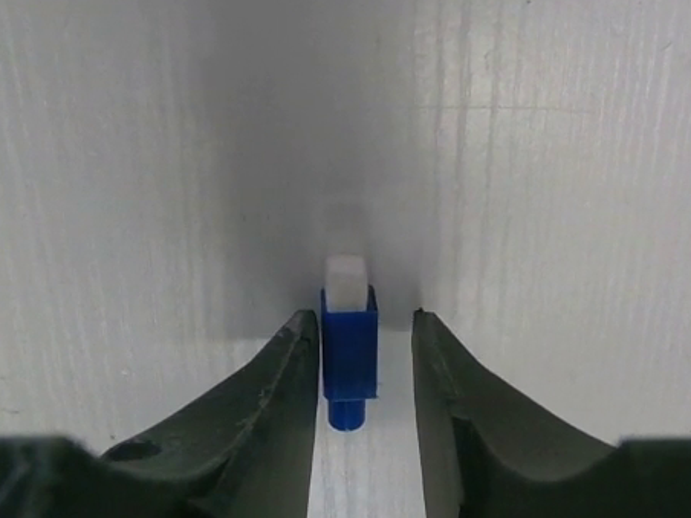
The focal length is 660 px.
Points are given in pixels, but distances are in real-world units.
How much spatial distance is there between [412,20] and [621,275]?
79 millimetres

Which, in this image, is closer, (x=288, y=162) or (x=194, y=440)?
(x=194, y=440)

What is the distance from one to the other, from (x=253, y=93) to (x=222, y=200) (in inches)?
0.96

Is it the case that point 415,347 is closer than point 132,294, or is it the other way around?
point 415,347

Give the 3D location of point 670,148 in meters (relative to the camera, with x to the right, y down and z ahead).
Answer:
(0.073, -0.025, 0.144)

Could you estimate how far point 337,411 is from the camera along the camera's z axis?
0.513ft

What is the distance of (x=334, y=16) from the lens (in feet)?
0.422

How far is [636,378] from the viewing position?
0.558 ft

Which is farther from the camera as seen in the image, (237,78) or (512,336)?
(512,336)

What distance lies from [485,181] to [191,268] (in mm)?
68

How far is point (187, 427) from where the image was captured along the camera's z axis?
0.082 metres

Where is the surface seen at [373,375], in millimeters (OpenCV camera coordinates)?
(6, 26, 148)

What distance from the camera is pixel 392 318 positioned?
159 millimetres

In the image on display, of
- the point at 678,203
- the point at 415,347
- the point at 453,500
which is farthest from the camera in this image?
the point at 678,203

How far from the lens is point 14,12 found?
0.126 m

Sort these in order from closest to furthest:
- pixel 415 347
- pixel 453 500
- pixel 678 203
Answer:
pixel 453 500
pixel 415 347
pixel 678 203

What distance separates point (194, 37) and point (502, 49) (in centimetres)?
6.2

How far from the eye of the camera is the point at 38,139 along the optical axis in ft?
0.448

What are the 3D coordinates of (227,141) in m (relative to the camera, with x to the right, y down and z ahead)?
(-0.025, -0.025, 0.138)

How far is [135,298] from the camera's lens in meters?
0.153

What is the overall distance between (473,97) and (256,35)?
0.046 metres

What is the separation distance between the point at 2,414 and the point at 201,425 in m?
0.106

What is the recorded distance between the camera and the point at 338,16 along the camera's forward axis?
12.9 centimetres
